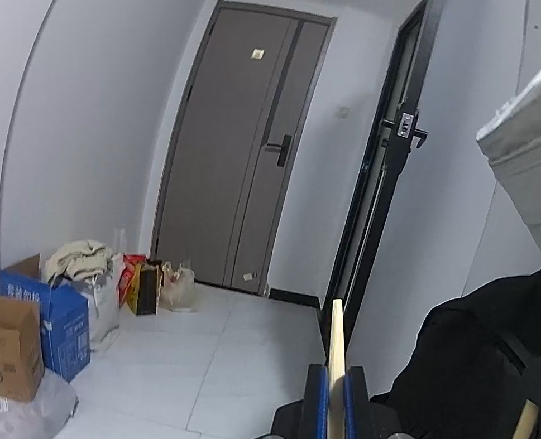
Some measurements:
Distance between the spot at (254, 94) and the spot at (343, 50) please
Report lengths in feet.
2.1 feet

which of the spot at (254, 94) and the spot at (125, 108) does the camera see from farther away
the spot at (254, 94)

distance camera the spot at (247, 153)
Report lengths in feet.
7.3 feet

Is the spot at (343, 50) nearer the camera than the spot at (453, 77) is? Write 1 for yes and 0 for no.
0

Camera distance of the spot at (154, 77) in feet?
6.0 feet

